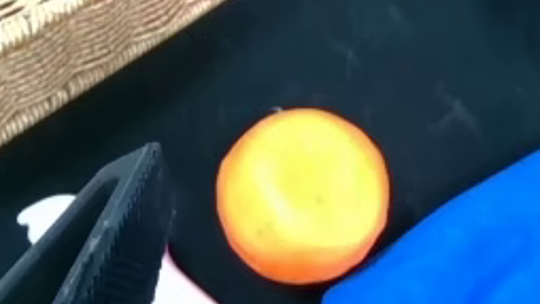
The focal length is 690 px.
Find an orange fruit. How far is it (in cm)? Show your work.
Pixel: (302, 183)
Opposite edges: (302, 109), (302, 283)
Size in pixels = 283 − 109 = 174 px
Actual size ≈ 7.3 cm
Depth = focal length × actual size ÷ size in pixels = 690 × 7.3 ÷ 174 = 28.9 cm
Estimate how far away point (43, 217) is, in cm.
27.9
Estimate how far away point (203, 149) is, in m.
0.326
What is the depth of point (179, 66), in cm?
34.0
